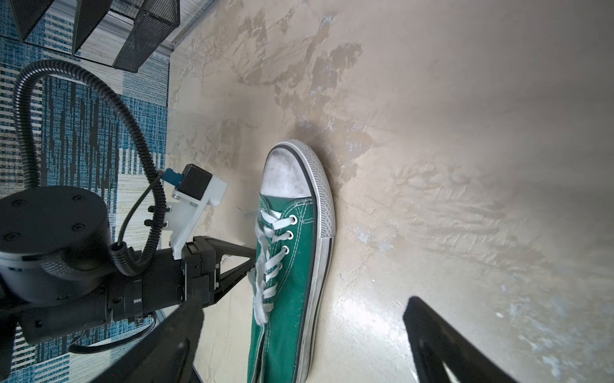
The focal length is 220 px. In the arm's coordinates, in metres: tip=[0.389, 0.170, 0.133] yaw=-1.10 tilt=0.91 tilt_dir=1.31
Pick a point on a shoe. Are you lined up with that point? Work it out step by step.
Shoe: pixel (295, 221)
Going straight down, the gripper lands at: (398, 264)
Offset right in the image: about -0.085 m
Offset up in the image: about 0.032 m
Image right, in the arm's axes = (cos(yaw), sin(yaw)) = (cos(-1.10), sin(-1.10)) = (0.454, -0.891)
Image up, in the arm's axes = (-sin(yaw), cos(yaw)) = (0.891, 0.454)
Move = offset right * image right + offset up * image up = -0.085 * (0.454, -0.891) + 0.032 * (0.891, 0.454) = (-0.010, 0.090) m
New position = tip + move = (0.389, 0.170) + (-0.010, 0.090) = (0.379, 0.260) m
Distance to move = sqrt((-0.010)^2 + 0.090^2) = 0.091 m
Lined up (within 0.02 m)? 0.091 >= 0.02, so no
